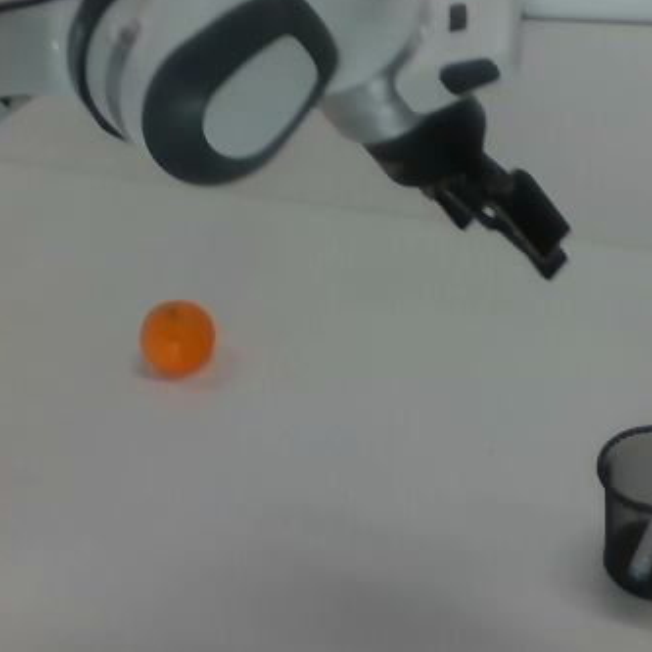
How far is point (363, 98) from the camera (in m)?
0.671
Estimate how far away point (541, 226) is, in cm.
75.3
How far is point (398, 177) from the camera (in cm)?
73.8
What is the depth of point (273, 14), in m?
0.600
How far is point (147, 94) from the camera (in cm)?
59.9
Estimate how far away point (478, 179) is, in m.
0.740
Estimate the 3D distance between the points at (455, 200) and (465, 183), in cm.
2.1
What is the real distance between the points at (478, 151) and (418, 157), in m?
0.042
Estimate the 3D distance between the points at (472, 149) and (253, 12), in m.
0.189
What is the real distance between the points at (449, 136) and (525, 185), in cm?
5.6
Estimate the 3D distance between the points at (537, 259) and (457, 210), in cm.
9.3
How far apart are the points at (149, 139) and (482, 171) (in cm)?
22.9
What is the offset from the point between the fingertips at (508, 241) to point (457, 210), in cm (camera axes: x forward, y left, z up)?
2.2, 3.3, 2.3
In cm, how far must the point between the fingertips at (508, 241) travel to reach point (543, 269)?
5.1
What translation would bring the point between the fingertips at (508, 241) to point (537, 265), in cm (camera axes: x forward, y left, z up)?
-4.9, -1.2, -1.7
